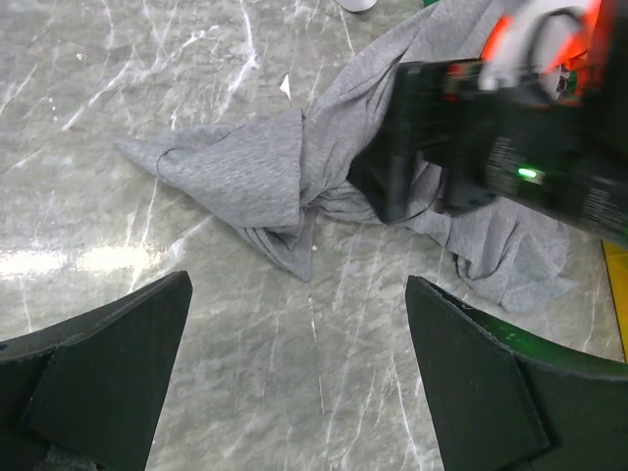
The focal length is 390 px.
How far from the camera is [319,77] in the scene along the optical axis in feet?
1.284

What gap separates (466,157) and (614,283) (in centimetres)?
39.1

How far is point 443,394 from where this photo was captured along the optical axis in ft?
0.352

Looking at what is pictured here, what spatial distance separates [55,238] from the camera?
11.51 inches

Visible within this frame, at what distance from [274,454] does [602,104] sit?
32.6 cm

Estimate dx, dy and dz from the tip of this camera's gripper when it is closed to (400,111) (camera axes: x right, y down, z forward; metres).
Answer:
(0.056, -0.090, 0.070)

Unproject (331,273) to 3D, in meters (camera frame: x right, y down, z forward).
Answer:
(0.017, 0.033, 0.363)

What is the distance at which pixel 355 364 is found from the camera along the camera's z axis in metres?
0.356

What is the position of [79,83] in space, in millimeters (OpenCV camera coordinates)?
(-193, -128, 315)

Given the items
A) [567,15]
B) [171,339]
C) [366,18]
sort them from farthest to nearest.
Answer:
1. [366,18]
2. [567,15]
3. [171,339]

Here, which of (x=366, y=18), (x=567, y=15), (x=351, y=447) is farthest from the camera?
(x=366, y=18)

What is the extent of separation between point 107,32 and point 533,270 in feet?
1.544

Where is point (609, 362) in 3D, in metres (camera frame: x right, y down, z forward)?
(0.057, 0.024, 0.072)

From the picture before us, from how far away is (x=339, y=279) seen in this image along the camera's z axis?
36.4 cm

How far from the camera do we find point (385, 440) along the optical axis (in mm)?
355

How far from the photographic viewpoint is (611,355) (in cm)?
46.7

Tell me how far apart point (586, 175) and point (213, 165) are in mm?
216

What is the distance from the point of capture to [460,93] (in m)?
0.214

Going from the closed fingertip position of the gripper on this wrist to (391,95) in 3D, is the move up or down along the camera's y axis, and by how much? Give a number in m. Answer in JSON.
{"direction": "up", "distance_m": 0.102}

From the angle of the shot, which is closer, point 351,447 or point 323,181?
point 323,181

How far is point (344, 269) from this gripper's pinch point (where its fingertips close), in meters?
0.222

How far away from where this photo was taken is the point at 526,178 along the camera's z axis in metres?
0.206

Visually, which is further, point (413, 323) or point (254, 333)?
point (254, 333)

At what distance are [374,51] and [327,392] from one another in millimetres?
310

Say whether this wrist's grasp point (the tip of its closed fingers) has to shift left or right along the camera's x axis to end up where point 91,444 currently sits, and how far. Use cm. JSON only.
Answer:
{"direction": "left", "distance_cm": 4.3}

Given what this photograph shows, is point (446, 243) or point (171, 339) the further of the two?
point (446, 243)

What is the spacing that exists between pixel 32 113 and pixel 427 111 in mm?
300
